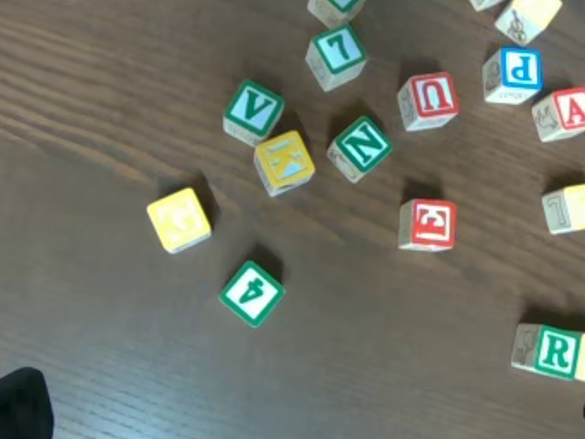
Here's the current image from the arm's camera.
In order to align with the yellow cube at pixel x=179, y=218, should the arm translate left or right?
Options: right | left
left
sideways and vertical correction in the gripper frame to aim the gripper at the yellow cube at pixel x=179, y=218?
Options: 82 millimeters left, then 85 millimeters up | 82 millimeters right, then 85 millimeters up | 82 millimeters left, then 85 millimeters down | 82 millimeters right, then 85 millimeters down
82 millimeters left, then 85 millimeters down
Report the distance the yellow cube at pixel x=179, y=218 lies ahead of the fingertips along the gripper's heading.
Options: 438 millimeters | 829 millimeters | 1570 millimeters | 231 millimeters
231 millimeters
